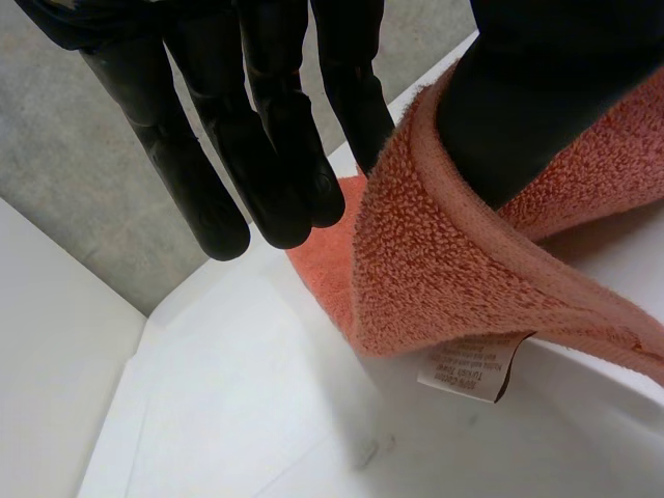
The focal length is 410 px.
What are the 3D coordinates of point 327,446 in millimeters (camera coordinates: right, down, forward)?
(-3, 102, 213)

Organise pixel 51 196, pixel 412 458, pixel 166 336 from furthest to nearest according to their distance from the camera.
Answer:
pixel 51 196
pixel 166 336
pixel 412 458

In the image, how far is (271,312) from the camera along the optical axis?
0.382 metres

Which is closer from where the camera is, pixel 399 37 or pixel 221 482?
pixel 221 482

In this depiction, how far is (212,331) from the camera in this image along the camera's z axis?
1.445ft

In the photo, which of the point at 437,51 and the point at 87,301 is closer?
the point at 87,301

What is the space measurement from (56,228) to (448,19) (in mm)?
749

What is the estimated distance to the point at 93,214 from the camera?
655mm

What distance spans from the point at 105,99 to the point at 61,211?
0.190m

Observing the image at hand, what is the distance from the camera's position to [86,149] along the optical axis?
62.5cm

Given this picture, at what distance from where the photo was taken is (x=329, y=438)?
8.56 inches

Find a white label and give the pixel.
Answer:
(471, 377)

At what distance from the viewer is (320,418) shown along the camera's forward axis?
23.0 cm

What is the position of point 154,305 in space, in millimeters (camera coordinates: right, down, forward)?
(-318, 94, 720)

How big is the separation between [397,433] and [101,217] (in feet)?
2.092

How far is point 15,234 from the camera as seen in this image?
57.0cm

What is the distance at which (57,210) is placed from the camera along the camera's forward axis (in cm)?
64.0

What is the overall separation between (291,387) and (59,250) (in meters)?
0.545
